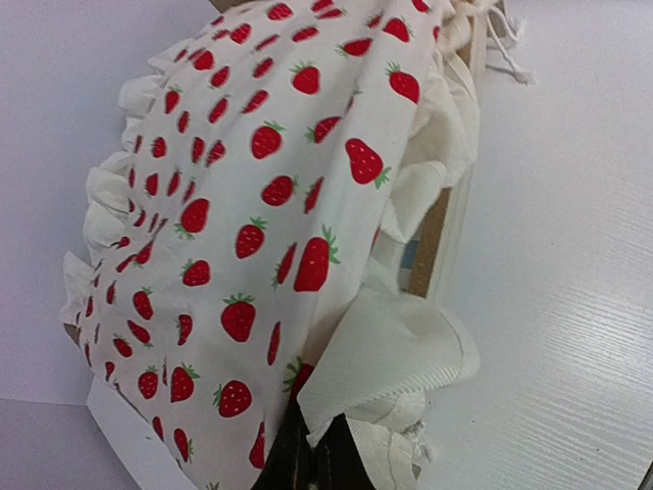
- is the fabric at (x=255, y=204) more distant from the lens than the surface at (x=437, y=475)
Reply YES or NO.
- NO
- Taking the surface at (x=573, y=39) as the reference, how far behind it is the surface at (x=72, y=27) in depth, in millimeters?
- about 57mm
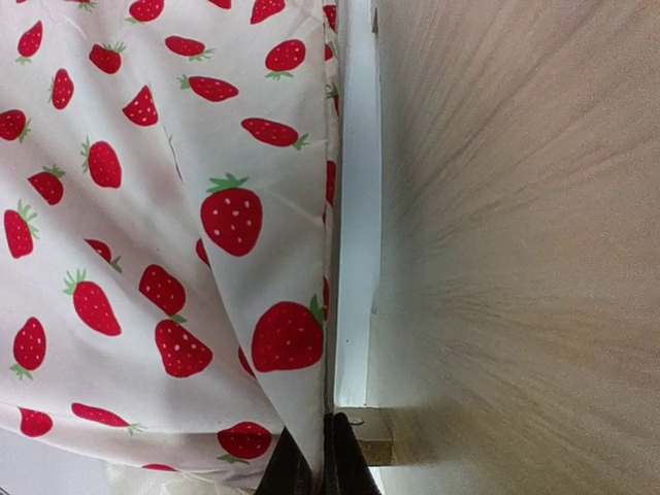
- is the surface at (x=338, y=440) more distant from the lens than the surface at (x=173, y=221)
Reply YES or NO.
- NO
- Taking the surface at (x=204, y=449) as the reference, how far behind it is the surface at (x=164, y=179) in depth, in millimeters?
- about 26mm
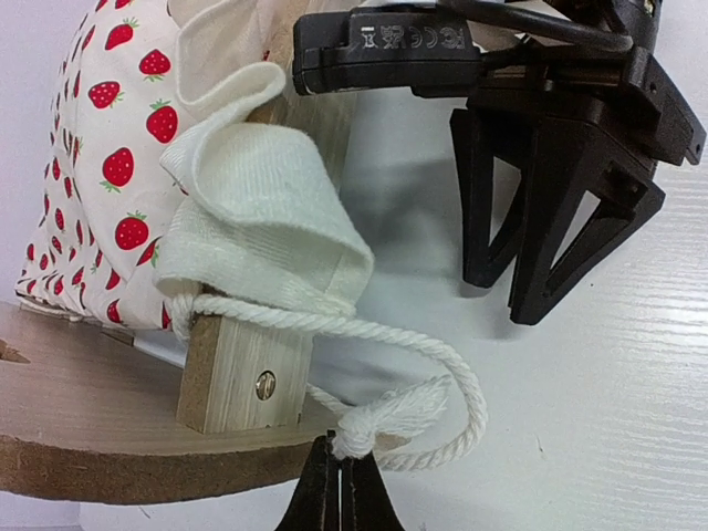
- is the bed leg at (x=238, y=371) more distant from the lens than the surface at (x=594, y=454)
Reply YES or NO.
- NO
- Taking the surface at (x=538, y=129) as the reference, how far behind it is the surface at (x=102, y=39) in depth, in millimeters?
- about 39mm
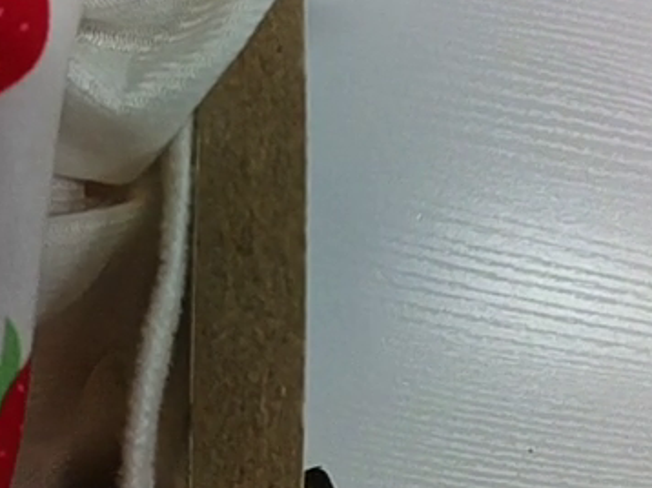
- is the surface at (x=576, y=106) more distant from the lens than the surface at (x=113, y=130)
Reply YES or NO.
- YES
